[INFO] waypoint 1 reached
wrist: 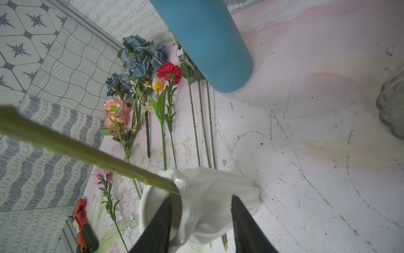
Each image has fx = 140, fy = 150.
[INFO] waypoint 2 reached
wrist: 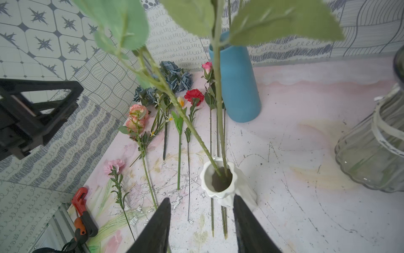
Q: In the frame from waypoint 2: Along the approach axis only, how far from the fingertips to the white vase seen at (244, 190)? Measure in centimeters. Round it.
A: 8 cm
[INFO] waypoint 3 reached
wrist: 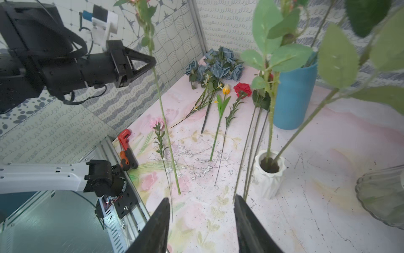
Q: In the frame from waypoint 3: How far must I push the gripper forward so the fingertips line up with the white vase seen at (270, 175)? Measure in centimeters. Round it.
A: 12 cm
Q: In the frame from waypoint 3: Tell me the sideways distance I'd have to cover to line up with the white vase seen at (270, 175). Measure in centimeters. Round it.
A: right by 12 cm
